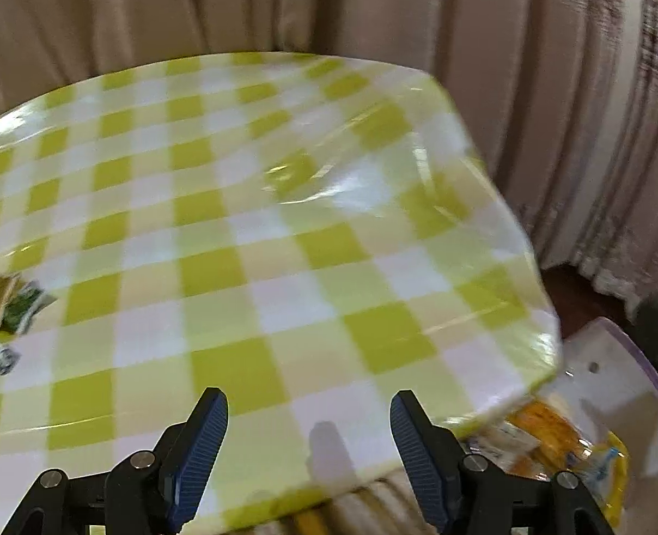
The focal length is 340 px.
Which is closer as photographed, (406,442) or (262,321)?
(406,442)

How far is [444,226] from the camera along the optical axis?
1.032 ft

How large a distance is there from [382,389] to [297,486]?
0.082 m

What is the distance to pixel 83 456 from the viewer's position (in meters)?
0.137

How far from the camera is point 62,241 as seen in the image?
296 millimetres

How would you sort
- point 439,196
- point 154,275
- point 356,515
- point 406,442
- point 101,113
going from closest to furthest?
1. point 406,442
2. point 356,515
3. point 154,275
4. point 439,196
5. point 101,113

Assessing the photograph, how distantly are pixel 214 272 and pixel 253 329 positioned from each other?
74 mm

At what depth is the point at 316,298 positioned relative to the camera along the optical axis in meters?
0.261

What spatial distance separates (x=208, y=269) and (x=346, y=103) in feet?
0.840

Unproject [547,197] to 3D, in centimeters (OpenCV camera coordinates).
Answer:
(69.3, -24.1, 89.1)

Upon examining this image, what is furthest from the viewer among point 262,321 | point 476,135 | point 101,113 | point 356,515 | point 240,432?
point 476,135

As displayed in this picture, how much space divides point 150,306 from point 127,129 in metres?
0.333

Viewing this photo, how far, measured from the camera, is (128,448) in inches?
5.85

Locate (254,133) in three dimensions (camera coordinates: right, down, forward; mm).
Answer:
(-96, -180, 413)

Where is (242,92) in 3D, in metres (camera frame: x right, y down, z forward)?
(-0.131, -0.281, 0.471)

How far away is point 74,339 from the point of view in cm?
20.3

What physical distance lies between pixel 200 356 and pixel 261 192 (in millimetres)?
213

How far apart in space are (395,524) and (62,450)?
0.200 m

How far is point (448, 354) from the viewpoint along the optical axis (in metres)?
0.228

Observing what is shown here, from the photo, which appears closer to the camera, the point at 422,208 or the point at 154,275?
the point at 154,275

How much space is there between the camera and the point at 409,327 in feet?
0.804

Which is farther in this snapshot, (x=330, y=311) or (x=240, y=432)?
(x=330, y=311)

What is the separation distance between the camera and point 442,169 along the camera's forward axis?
1.039 feet
